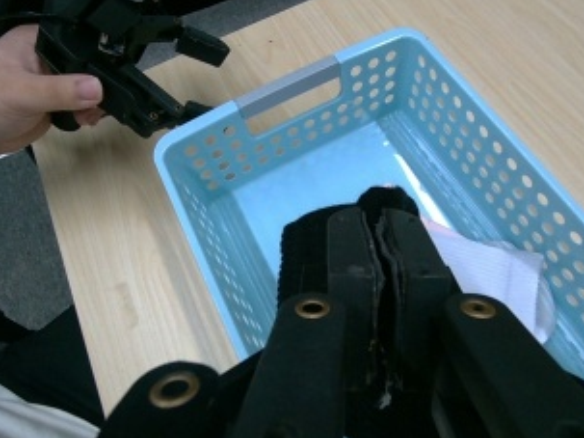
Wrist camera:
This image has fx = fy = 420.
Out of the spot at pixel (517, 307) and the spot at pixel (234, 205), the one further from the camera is the spot at pixel (234, 205).
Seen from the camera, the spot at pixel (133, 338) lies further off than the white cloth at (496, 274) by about 5.1 centimeters.
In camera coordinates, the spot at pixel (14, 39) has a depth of 29.3 centimeters.
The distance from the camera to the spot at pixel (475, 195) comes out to 31.9 centimeters.
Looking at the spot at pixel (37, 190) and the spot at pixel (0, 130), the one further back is the spot at pixel (37, 190).
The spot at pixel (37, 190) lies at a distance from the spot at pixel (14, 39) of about 102.4 centimeters.
